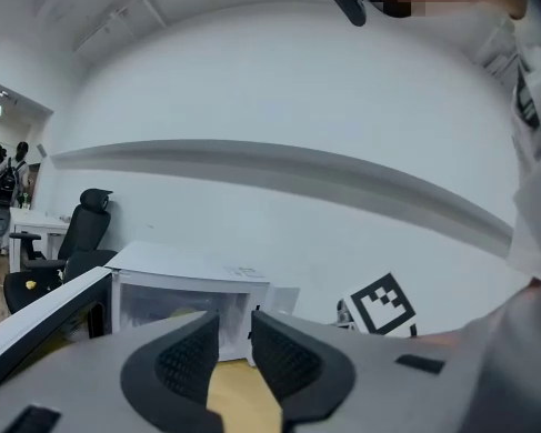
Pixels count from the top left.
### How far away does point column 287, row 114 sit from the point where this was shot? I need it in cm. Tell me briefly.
Approximately 71.6 centimeters.

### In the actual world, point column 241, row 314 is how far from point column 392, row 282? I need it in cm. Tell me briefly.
Around 35.6 centimeters, point to point.

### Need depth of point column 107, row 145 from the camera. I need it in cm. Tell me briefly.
It's roughly 87.2 centimeters from the lens.

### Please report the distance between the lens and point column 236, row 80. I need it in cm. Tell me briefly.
78.0 centimeters, roughly.

